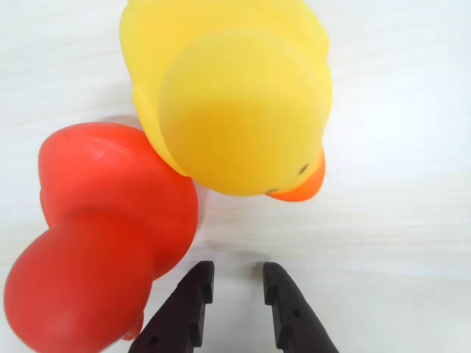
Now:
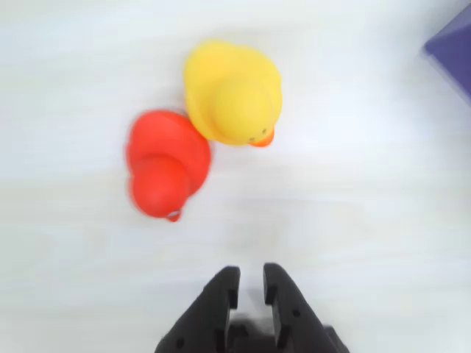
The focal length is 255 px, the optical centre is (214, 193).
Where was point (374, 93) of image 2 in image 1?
out of view
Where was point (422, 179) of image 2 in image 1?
out of view
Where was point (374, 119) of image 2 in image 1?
out of view
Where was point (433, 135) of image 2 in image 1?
out of view
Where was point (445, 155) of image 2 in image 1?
out of view
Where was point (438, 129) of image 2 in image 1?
out of view
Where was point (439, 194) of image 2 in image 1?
out of view
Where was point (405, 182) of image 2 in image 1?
out of view
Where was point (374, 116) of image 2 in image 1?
out of view
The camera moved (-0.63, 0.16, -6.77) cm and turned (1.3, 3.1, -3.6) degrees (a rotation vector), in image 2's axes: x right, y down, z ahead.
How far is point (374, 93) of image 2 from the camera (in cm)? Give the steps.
Match in image 1: out of view, so can't triangulate
Depth ≈ 17.5 cm
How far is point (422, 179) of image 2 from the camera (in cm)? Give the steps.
Match in image 1: out of view, so can't triangulate
Depth ≈ 17.2 cm
